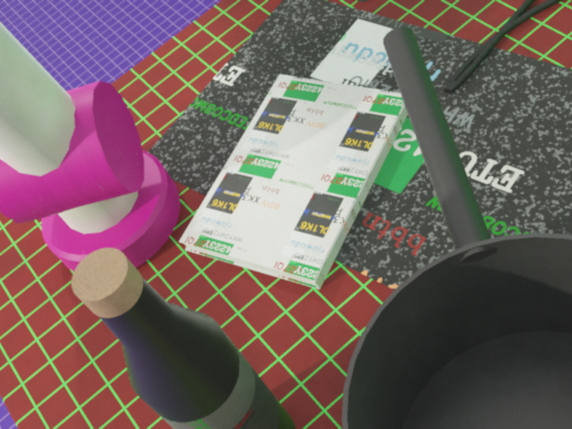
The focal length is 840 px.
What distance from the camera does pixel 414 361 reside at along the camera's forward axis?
1.766ft

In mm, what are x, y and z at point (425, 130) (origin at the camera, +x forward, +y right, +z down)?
(529, 88, -53)

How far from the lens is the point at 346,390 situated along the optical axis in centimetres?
46.0

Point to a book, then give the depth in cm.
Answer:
(297, 179), 69.3 cm

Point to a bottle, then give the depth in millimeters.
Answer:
(175,352), 444 millimeters

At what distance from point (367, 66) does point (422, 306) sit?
12.44 inches

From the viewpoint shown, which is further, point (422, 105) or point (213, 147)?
point (213, 147)

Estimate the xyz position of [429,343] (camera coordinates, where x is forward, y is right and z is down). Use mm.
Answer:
(540, 92, 83)

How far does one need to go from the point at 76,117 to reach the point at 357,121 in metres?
0.233

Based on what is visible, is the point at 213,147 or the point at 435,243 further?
the point at 213,147

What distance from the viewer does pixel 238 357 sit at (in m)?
0.493

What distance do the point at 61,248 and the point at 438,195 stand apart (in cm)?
33.8

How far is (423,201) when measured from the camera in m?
0.658

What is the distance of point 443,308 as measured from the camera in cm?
52.3

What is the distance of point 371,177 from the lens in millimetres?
678

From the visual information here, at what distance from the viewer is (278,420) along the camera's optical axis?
1.786ft

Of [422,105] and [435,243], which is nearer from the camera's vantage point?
[422,105]

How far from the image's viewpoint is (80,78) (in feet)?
7.164

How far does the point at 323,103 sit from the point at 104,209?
209mm
